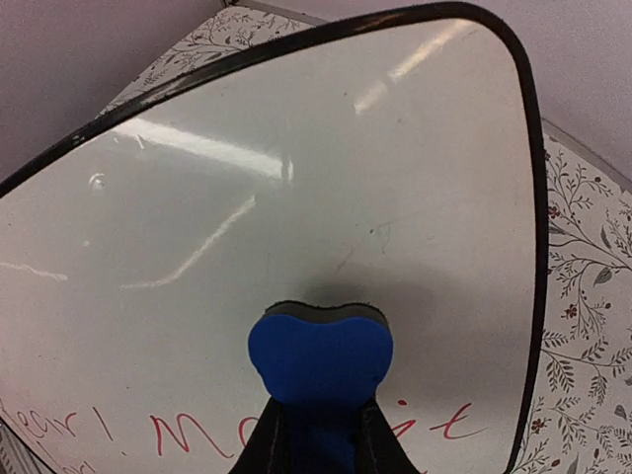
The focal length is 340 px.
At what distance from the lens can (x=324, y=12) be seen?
472 mm

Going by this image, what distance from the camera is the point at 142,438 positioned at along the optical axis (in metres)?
0.16

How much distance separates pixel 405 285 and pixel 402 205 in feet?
0.10

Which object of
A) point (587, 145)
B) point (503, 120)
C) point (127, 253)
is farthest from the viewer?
point (587, 145)

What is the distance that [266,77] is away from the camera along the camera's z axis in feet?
0.31

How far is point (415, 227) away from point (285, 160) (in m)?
0.05

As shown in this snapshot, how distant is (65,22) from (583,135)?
2.558 ft

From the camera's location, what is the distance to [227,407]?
14.6 centimetres

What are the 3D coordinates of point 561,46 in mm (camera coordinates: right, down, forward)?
(268, -208, 262)

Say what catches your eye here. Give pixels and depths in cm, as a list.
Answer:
- whiteboard [295,168]: 10.6 cm
- eraser [320,356]: 8.0 cm
- red writing [178,434]: 15.7 cm

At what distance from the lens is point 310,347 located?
8.0 cm

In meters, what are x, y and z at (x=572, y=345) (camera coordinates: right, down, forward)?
(0.241, 0.104, 0.245)

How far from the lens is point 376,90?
3.73 inches

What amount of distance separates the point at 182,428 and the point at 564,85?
0.49 metres

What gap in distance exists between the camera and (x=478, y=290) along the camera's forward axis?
0.12 meters

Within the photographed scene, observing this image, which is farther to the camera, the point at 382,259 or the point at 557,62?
the point at 557,62

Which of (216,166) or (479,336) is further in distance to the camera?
(479,336)

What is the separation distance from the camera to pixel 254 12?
510mm
